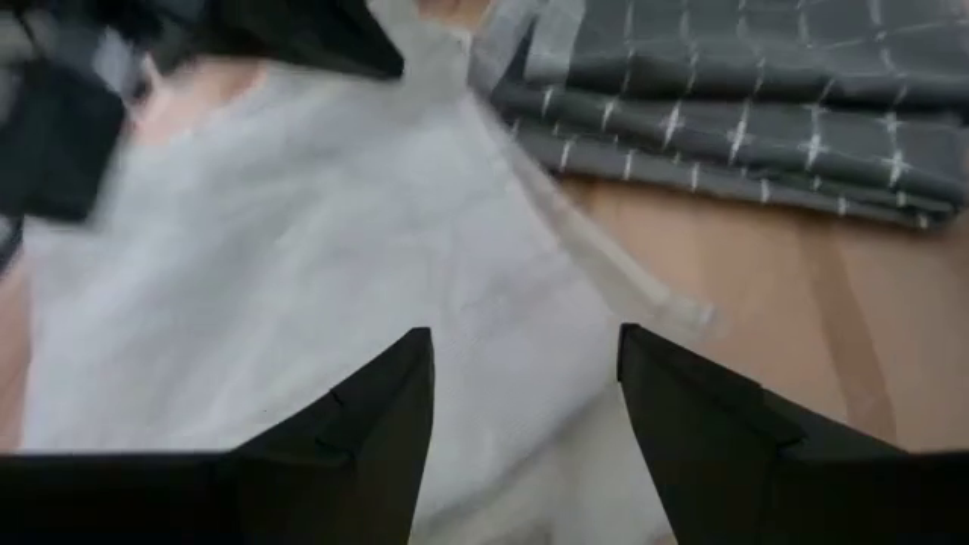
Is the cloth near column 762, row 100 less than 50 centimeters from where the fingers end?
Yes.

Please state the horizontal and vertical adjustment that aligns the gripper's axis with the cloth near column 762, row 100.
Right: 13.1 centimeters / up: 5.1 centimeters.

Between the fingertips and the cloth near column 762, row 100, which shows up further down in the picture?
The fingertips.

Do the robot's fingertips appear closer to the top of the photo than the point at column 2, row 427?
Yes.

